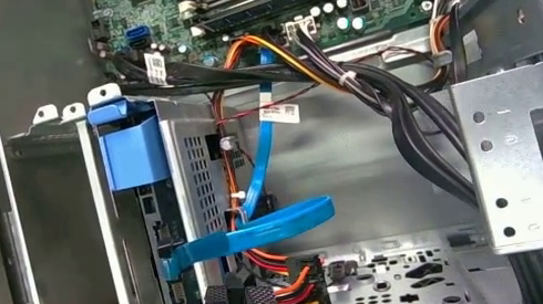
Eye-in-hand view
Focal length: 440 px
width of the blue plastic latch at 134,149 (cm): 2.7
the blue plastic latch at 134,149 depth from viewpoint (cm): 19.8
